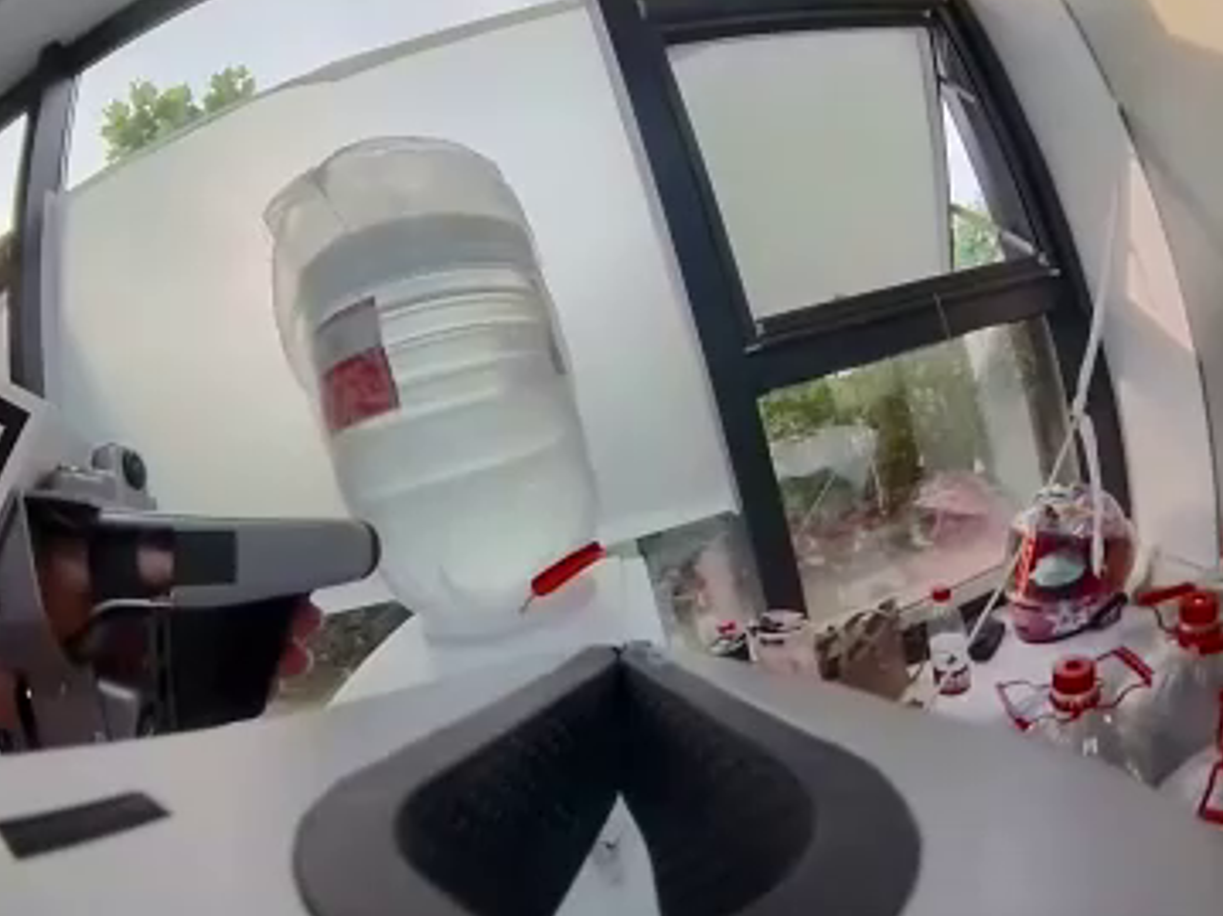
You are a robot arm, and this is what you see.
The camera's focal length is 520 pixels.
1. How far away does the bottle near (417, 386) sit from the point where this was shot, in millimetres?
404 millimetres
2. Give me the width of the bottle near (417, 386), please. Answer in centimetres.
23.0 centimetres
